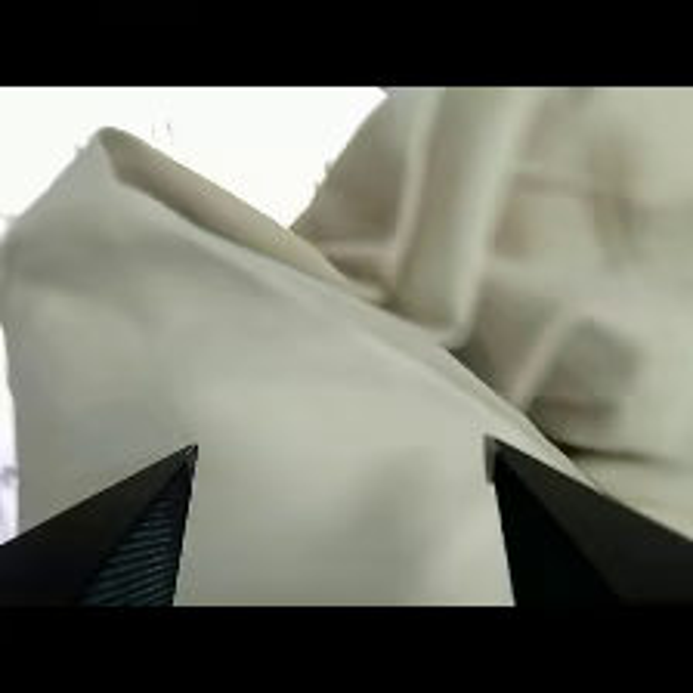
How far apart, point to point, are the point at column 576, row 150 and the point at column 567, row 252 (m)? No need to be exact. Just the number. 0.04
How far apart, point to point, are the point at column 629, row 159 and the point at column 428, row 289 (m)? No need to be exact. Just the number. 0.10
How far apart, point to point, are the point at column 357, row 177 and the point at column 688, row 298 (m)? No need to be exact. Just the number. 0.15
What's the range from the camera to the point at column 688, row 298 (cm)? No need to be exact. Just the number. 32
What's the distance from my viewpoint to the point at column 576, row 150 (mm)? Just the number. 301
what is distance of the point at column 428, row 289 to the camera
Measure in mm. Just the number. 310
